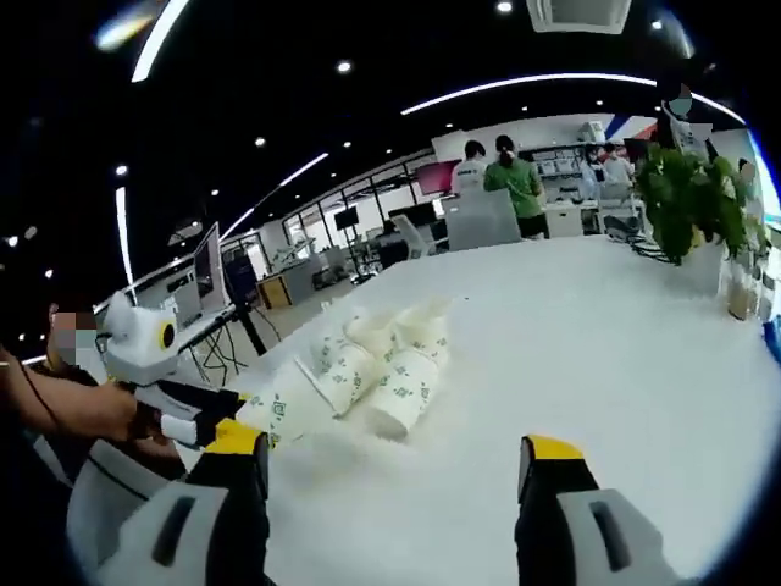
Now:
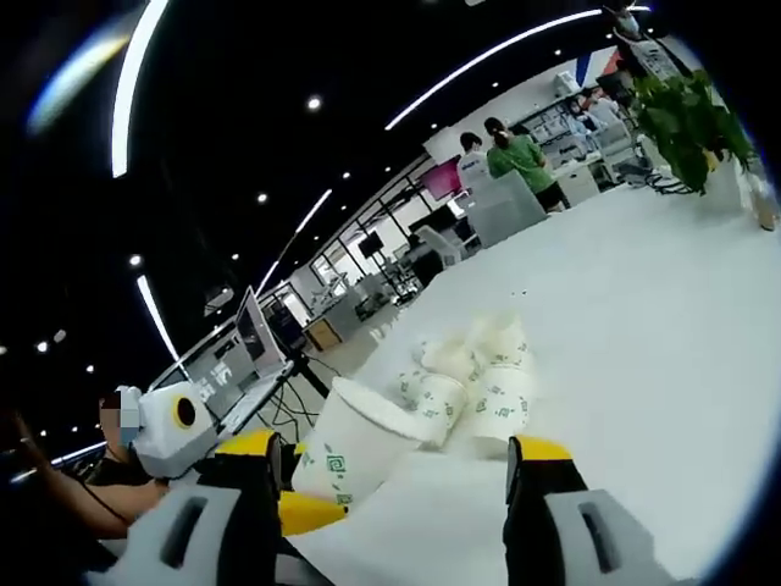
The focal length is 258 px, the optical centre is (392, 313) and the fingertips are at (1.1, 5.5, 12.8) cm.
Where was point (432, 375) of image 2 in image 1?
[351, 345]
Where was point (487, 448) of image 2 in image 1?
[376, 422]
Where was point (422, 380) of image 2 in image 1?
[342, 347]
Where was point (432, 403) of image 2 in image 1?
[343, 370]
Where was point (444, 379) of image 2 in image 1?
[360, 350]
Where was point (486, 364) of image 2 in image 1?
[403, 347]
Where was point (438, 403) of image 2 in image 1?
[349, 371]
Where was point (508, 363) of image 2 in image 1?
[424, 351]
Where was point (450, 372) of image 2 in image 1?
[368, 347]
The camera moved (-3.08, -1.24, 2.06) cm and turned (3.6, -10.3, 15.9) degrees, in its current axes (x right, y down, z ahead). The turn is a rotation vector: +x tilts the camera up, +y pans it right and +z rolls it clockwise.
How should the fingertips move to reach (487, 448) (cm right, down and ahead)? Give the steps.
Same point in image 1: (376, 422)
Lens distortion: too large to triangulate
Estimated depth ≈ 23.0 cm
Right of the camera ≈ 10.0 cm
Down from the camera ≈ 14.2 cm
Offset = (right, down, depth) − fingertips = (10.0, 14.2, 23.0) − (1.1, 5.5, 12.8) = (8.9, 8.7, 10.2) cm
Would closing now pinch that exact spot? no
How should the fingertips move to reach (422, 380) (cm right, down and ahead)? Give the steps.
Same point in image 1: (342, 347)
Lens distortion: too large to triangulate
Estimated depth ≈ 35.1 cm
Right of the camera ≈ 4.3 cm
Down from the camera ≈ 9.4 cm
Offset = (right, down, depth) − fingertips = (4.3, 9.4, 35.1) − (1.1, 5.5, 12.8) = (3.2, 3.9, 22.3) cm
Would closing now pinch that exact spot? no
